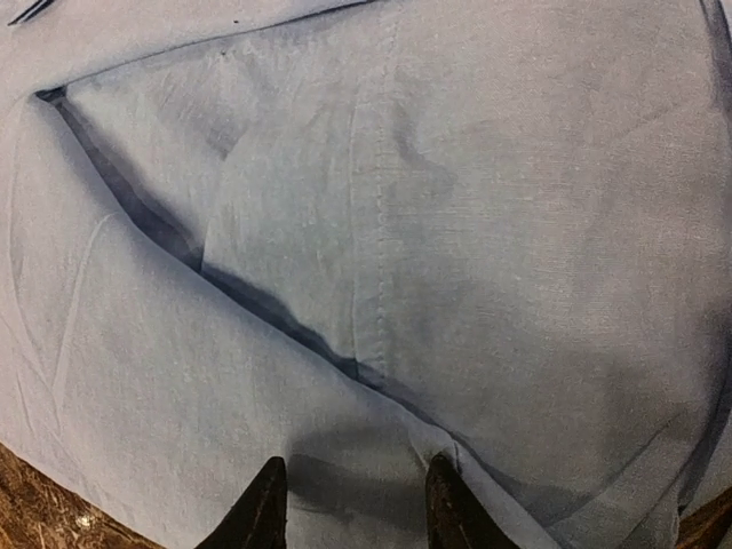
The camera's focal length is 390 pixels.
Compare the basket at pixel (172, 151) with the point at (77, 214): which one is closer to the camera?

Not visible.

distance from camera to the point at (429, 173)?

80 mm.

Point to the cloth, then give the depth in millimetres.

(378, 229), 84 mm

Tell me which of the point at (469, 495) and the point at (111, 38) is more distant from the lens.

The point at (111, 38).

